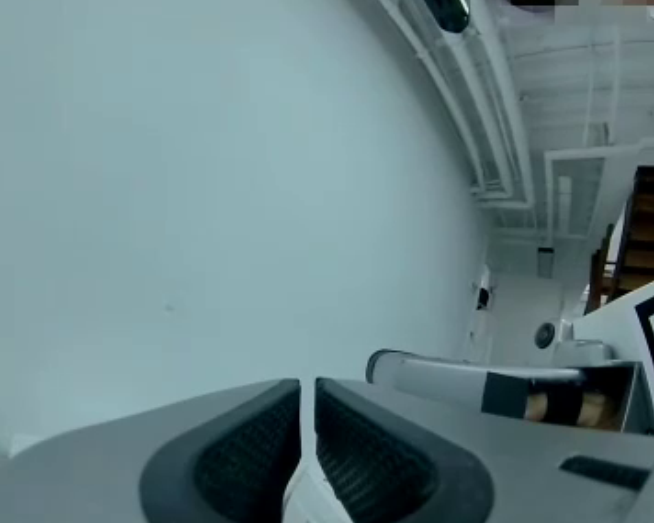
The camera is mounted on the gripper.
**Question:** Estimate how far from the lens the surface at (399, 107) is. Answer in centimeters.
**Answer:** 135.5cm

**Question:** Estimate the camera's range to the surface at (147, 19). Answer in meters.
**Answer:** 0.475m

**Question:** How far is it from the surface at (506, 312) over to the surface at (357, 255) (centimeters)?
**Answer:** 322.6cm

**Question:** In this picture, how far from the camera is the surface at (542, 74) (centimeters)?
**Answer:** 141.7cm

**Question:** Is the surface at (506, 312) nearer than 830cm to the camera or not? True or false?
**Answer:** true

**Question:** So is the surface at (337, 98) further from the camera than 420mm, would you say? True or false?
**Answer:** true

